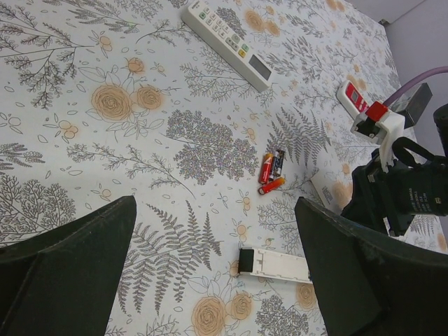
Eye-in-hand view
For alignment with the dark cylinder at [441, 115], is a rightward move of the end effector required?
Yes.
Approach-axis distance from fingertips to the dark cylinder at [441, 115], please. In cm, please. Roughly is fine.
12 cm.
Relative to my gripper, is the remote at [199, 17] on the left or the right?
Left.
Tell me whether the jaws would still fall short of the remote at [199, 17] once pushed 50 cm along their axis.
No.
